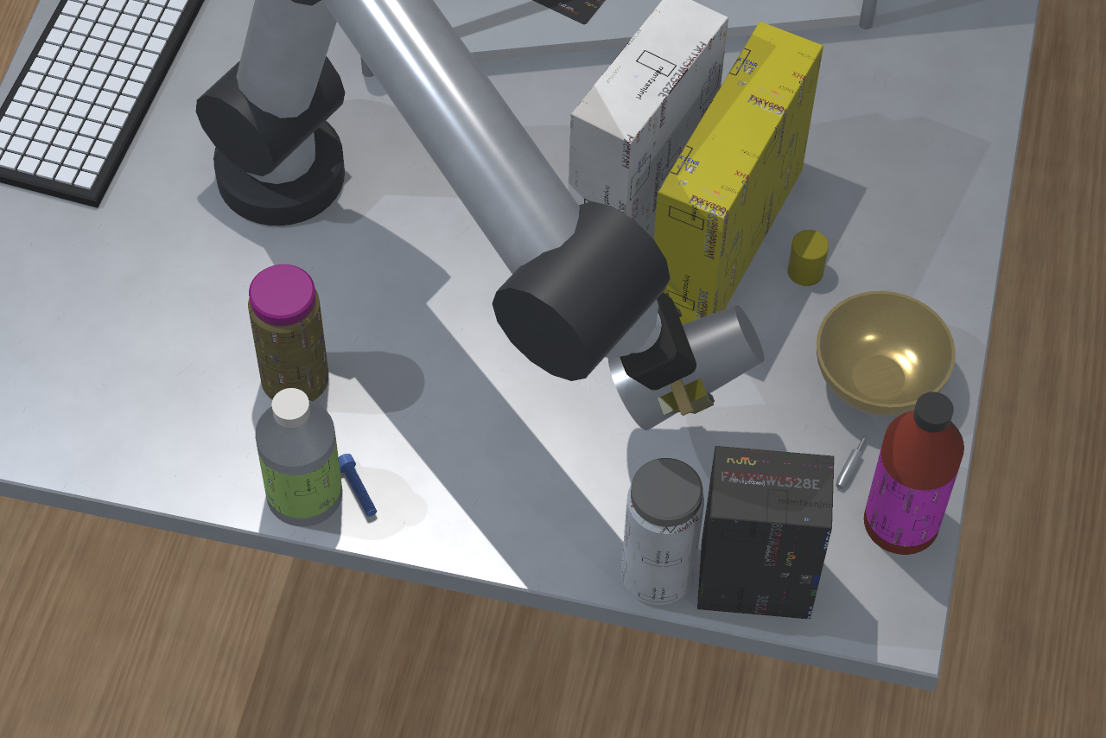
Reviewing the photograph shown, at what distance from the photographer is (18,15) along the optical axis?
11.353ft

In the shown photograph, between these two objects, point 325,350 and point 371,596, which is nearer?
point 325,350

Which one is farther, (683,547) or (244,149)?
(244,149)

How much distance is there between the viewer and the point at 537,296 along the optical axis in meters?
1.66

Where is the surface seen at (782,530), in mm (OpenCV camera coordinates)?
(179, 126, 1799)

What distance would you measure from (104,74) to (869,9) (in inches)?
29.21

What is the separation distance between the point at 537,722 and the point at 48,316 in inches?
39.90

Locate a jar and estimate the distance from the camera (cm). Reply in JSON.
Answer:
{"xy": [662, 531], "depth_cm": 181.7}

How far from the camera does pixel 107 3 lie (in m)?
2.25

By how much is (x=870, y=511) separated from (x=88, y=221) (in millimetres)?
767

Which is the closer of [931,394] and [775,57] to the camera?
[931,394]

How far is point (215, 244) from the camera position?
212.1cm

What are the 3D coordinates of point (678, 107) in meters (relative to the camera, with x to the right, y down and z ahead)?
(0.108, -0.224, 1.973)

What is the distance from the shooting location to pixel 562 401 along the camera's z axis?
203.5 cm

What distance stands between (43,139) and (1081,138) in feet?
5.69

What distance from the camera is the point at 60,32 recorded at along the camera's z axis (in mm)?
2234

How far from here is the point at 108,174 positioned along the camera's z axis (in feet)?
7.04

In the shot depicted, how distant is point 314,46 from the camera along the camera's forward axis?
1.92 metres
